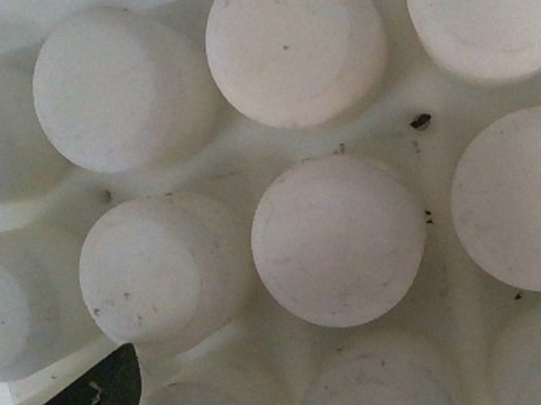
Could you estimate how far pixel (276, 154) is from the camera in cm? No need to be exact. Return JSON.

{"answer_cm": 11}

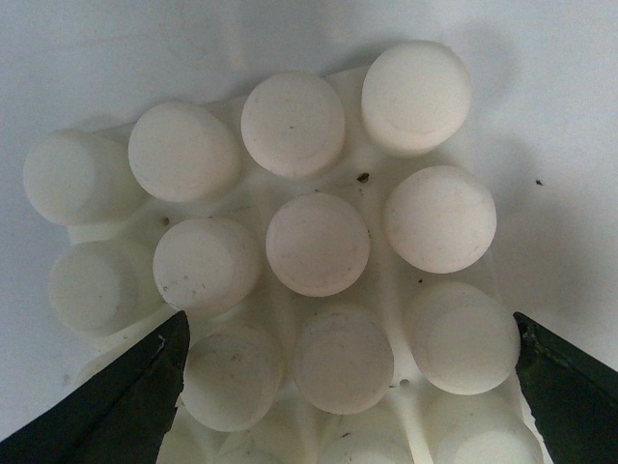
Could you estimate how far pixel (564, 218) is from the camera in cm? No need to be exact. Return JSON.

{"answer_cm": 11}

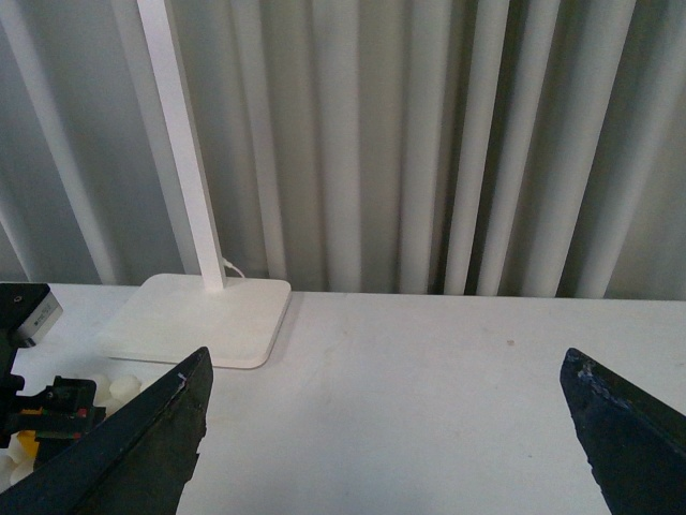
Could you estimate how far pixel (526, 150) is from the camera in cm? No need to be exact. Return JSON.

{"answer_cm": 49}

